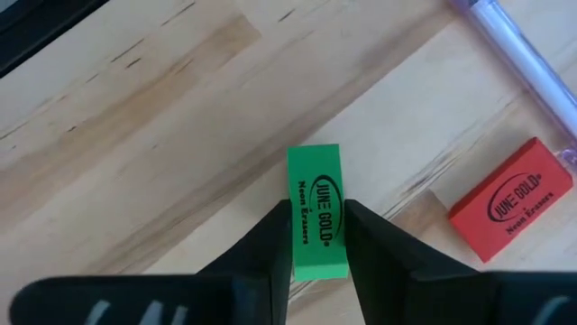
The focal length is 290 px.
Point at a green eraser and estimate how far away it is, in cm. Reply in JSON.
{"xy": [317, 195], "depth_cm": 9.7}
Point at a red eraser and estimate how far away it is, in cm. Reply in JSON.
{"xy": [510, 200], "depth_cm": 9.9}
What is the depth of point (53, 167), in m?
0.101
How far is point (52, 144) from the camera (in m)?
0.101
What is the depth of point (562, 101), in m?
0.102
